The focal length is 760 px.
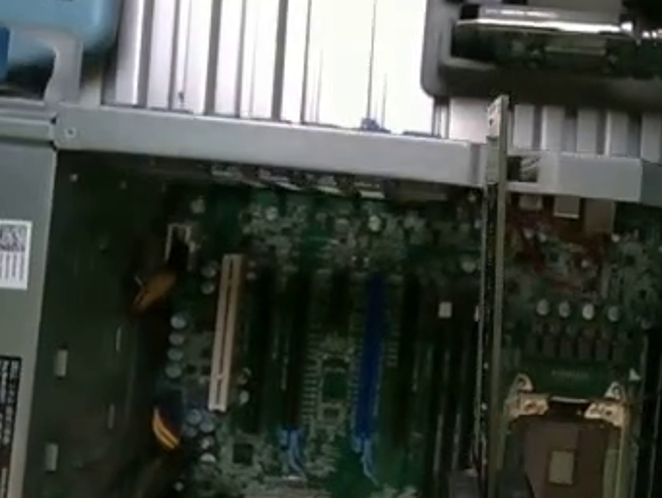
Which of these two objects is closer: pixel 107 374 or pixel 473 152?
pixel 473 152

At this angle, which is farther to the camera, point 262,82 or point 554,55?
point 262,82

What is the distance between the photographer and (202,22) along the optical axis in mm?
462

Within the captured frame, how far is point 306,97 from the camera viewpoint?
457 millimetres

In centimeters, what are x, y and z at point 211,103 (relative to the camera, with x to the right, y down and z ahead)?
(-7.0, -8.7, 46.1)

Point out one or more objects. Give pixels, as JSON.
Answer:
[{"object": "ram", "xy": [494, 312]}]

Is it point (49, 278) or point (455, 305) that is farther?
point (455, 305)

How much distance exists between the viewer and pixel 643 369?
0.43 metres

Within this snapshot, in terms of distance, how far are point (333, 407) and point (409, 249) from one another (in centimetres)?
10.1

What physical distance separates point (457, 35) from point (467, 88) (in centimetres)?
6.3

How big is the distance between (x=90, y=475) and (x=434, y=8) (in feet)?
1.02

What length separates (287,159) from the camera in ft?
0.95

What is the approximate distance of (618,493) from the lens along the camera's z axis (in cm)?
43.4

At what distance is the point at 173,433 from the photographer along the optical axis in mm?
413

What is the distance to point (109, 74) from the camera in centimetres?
46.6

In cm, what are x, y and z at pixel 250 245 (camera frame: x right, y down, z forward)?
(-4.5, -0.3, 44.4)

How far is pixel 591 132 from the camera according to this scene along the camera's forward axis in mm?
447

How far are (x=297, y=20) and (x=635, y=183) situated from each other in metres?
0.25
